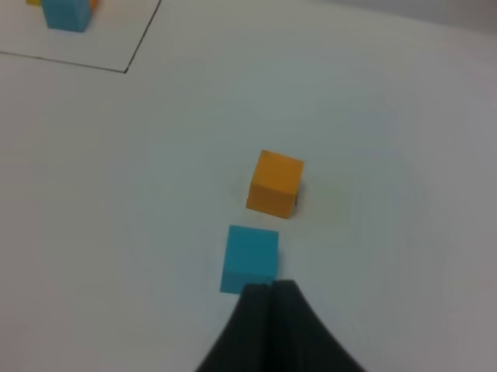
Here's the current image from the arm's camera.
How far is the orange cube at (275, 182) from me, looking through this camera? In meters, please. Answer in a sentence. The distance from the camera to the orange cube at (275, 182) is 0.402 m.
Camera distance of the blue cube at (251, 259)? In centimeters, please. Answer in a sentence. The camera is separated from the blue cube at (251, 259) by 35.5 cm.
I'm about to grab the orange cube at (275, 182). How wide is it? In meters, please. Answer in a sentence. A grasp on the orange cube at (275, 182) requires a jaw opening of about 0.040 m.
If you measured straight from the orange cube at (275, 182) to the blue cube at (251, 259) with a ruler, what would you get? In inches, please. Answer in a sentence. The straight-line distance between the orange cube at (275, 182) and the blue cube at (251, 259) is 3.0 in.
